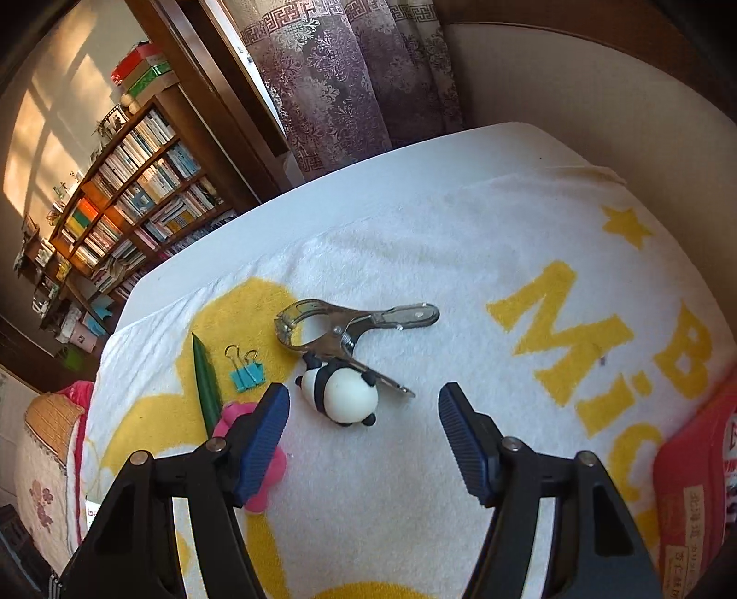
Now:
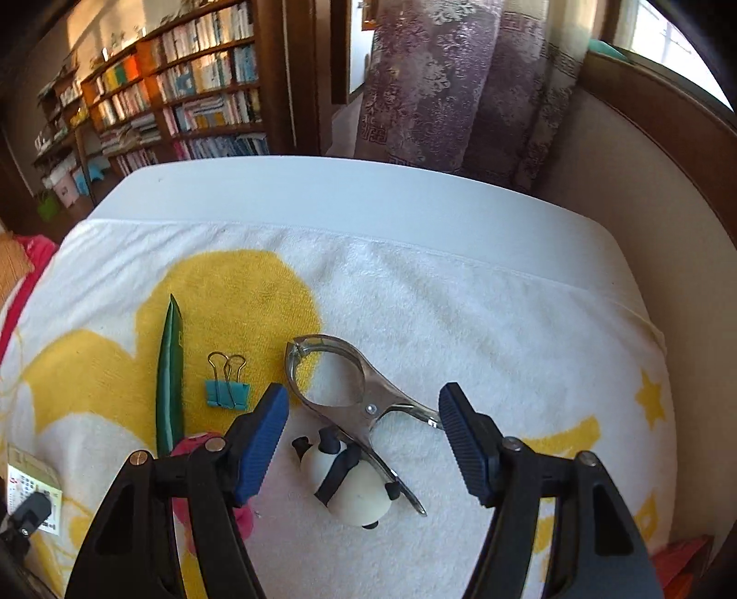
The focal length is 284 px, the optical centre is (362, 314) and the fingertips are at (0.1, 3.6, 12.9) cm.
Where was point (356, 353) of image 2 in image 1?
[322, 305]
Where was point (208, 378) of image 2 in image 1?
[234, 377]
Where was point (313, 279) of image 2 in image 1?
[285, 278]
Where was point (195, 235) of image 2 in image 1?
[200, 296]
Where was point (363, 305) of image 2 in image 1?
[323, 276]
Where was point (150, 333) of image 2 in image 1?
[189, 372]
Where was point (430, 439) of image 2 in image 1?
[401, 339]
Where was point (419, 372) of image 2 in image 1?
[376, 297]
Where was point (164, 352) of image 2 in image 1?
[199, 379]
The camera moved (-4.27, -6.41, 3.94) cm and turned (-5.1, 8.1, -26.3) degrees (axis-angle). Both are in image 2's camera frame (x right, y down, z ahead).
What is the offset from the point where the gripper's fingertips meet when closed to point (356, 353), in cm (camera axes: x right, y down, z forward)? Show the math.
Same point in image 1: (322, 305)
Lens distortion: small
With the camera's turn undone = (322, 305) rotated by (5.1, -8.1, 26.3) degrees = (295, 253)
Parallax in y = 253 - 353 = -100 px
Pixels from centre = 253 - 314 = -61 px
Depth = (focal length × move down - pixels from centre × move ahead) / parallax = (284 × (-6.41) - (-61) × 3.94) / (-100) = (-1820.44 - (-240.34)) / (-100) = -1580.1 / (-100) = 15.8 cm
Right of the camera = (x - centre x) × depth / focal length = (356 - 362) × 15.8 / 284 = -0.3 cm
Down from the camera = (y - centre y) × depth / focal length = (353 - 314) × 15.8 / 284 = 2.2 cm
Offset = (right, down, depth) - fingertips = (-0.3, 2.2, 15.8) - (0.1, 3.6, 12.9) = (-0.4, -1.4, 2.9) cm
Between the fingers? no
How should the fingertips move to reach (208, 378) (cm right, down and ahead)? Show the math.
Same point in image 1: (234, 377)
Lens distortion: too large to triangulate
Estimated depth ≈ 15.5 cm
Right of the camera ≈ -9.6 cm
Down from the camera ≈ 4.0 cm
Offset = (right, down, depth) - fingertips = (-9.6, 4.0, 15.5) - (0.1, 3.6, 12.9) = (-9.7, 0.4, 2.6) cm
Between the fingers? no
